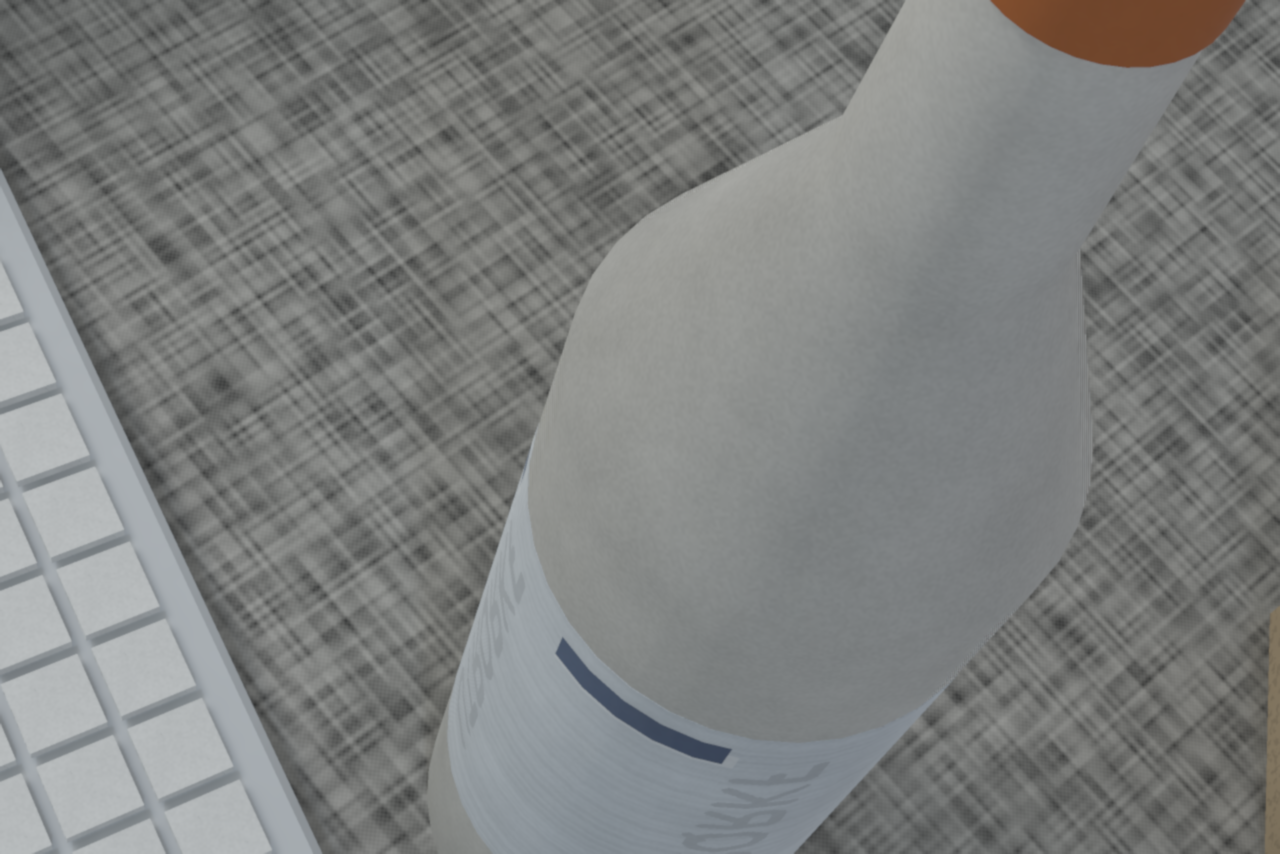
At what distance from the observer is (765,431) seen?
0.854 ft

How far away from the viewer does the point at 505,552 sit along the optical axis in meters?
0.343

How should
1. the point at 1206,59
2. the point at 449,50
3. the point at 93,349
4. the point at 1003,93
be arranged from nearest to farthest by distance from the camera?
the point at 1003,93 < the point at 93,349 < the point at 449,50 < the point at 1206,59

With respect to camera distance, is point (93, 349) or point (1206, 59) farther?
point (1206, 59)

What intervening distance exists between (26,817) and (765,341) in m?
0.227

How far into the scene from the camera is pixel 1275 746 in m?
0.489

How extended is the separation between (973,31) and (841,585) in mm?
85

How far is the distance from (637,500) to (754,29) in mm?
309

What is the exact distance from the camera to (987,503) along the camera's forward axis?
267 millimetres

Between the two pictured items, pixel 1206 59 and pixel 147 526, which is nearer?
pixel 147 526

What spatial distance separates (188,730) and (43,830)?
34 mm

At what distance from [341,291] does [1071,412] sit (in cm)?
26.4

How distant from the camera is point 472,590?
474 millimetres

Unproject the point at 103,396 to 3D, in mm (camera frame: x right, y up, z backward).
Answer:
(-117, 7, -464)

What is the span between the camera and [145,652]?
436 mm

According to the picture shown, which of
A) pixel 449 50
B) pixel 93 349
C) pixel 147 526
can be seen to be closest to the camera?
pixel 147 526

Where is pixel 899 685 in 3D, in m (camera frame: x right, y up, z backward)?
(0.036, -0.036, -0.295)

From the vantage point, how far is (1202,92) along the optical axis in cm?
58.1

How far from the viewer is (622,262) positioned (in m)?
0.290

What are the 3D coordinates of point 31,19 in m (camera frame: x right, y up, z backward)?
(-0.149, 0.100, -0.520)

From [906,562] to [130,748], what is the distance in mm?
216

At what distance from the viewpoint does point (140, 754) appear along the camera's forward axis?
16.78 inches
